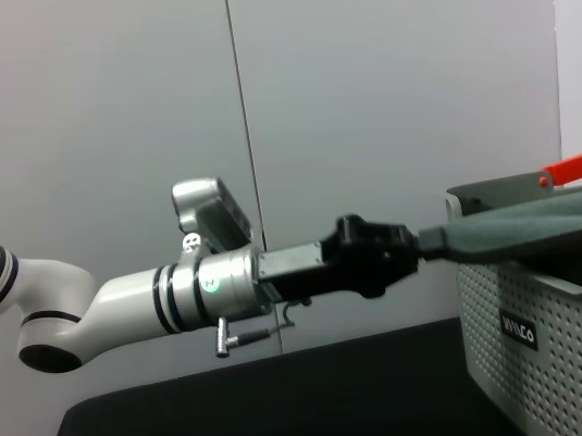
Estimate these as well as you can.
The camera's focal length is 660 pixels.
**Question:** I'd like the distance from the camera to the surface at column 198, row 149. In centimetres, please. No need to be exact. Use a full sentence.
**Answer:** From the lens, the surface at column 198, row 149 is about 75cm away.

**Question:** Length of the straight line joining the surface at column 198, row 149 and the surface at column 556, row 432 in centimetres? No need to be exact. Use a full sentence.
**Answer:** From the surface at column 198, row 149 to the surface at column 556, row 432 it is 46cm.

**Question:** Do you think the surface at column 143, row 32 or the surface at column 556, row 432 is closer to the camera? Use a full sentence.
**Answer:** In the depth comparison of the surface at column 143, row 32 and the surface at column 556, row 432, the closer one is the surface at column 556, row 432.

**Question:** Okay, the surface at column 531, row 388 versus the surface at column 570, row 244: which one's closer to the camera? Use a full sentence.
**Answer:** Depth-wise, of the surface at column 531, row 388 and the surface at column 570, row 244, the nearer is the surface at column 570, row 244.

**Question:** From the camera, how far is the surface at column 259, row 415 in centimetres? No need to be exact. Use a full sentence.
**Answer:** The camera sees the surface at column 259, row 415 at a depth of 65cm.

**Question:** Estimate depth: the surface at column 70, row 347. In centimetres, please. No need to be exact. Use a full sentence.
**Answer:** The distance between the lens and the surface at column 70, row 347 is 51cm.

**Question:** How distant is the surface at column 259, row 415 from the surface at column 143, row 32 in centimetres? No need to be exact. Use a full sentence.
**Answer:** The real-world distance between the surface at column 143, row 32 and the surface at column 259, row 415 is approximately 42cm.

